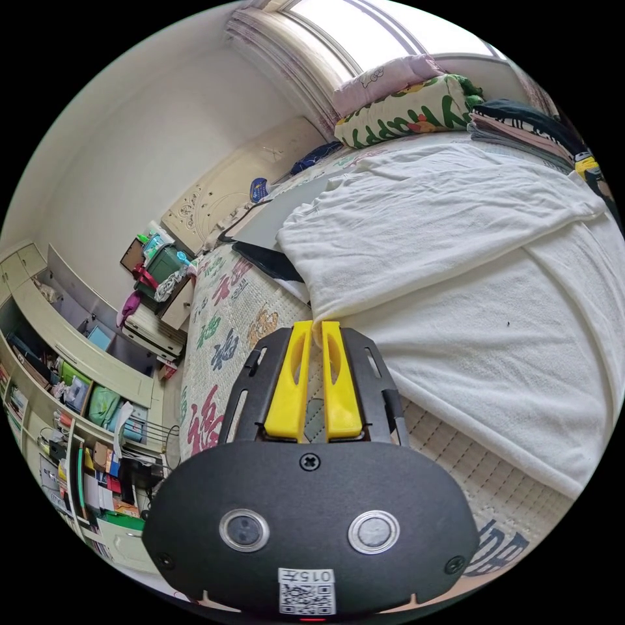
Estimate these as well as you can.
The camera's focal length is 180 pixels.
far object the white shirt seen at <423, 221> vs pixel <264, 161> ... pixel <264, 161>
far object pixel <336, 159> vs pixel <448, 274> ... pixel <336, 159>
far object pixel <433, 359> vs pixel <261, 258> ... pixel <261, 258>
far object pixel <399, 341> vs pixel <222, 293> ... pixel <222, 293>
